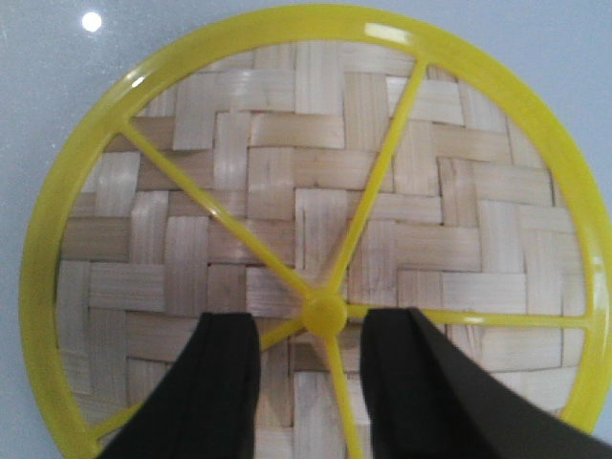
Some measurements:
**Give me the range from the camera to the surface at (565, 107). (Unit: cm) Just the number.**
19.8

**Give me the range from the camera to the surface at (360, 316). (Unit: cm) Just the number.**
15.2

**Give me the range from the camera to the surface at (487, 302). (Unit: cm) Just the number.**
16.0

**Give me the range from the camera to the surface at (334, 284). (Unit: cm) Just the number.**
15.0

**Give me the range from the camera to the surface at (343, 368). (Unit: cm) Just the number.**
15.2

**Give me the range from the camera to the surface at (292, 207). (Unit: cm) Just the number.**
15.7

